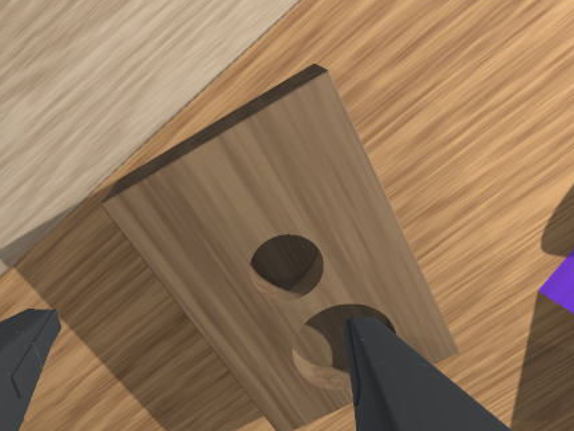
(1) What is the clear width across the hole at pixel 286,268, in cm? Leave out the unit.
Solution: 2.6
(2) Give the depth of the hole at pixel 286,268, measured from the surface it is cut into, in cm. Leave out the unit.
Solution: 1.6
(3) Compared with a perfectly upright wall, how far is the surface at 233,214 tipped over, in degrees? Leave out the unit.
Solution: 90
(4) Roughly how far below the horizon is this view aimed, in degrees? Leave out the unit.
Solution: 68
